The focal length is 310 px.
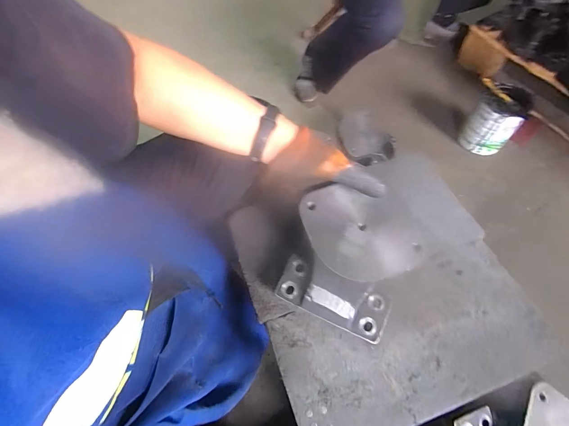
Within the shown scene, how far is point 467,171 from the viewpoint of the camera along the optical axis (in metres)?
0.900

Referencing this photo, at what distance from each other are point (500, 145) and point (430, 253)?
27.49 inches

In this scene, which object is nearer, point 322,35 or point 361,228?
point 361,228

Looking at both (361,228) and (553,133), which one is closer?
(361,228)

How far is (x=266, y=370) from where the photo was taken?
2.368ft

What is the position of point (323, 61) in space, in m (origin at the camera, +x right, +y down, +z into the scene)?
(0.118, -0.459, 0.936)

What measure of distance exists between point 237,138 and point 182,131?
0.216 feet

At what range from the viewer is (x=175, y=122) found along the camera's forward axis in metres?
0.359

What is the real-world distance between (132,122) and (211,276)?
0.865 feet

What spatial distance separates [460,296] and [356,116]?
636 mm

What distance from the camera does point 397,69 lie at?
3.603 ft

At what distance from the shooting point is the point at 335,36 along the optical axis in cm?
84.3

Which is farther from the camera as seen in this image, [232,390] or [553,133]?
[553,133]

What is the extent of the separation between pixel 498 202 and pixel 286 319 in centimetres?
75.3

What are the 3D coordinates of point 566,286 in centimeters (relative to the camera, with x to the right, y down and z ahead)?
(67.1, 17.6, 73.4)

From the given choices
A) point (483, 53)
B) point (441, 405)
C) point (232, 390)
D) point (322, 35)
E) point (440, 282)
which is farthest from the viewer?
point (483, 53)

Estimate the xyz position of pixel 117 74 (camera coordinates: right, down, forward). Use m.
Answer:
(-0.145, -0.121, 0.269)

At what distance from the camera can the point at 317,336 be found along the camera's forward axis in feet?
1.369

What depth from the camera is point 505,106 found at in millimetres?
826

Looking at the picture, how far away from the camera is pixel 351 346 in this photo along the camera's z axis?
40.6cm

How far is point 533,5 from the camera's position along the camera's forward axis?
2.703 feet

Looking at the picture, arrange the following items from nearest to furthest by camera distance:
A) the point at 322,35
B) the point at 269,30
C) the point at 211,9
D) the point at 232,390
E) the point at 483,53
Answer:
the point at 232,390
the point at 322,35
the point at 483,53
the point at 269,30
the point at 211,9

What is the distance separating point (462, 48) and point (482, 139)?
16.52 inches
